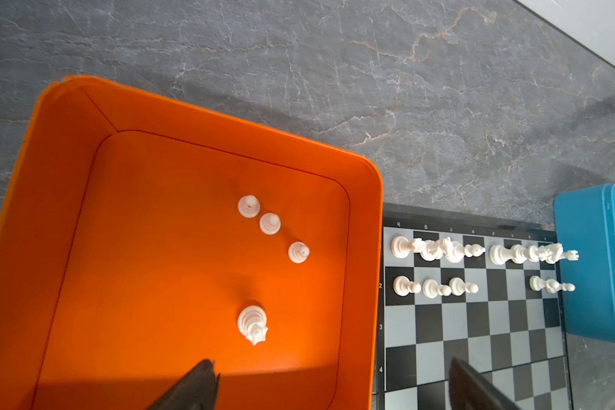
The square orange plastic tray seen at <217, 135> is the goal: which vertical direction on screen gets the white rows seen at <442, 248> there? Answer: Up
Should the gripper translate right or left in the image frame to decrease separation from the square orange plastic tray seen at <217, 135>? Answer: Left
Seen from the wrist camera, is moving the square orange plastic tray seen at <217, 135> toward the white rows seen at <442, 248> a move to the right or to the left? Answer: Right
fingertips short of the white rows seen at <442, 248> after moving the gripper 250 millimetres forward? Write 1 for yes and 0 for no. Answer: 0
